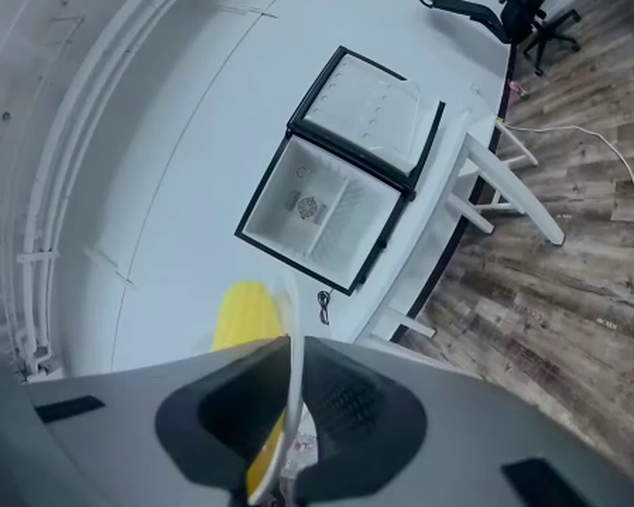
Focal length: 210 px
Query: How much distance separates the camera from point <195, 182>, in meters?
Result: About 1.271 m from the camera.
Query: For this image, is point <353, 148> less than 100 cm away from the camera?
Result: Yes.
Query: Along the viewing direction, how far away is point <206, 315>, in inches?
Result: Looks like 56.3 in.
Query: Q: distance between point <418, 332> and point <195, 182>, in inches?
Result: ~71.4 in
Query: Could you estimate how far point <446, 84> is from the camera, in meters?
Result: It's roughly 1.191 m from the lens.
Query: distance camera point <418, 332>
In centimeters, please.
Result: I'd say 134.8 cm.
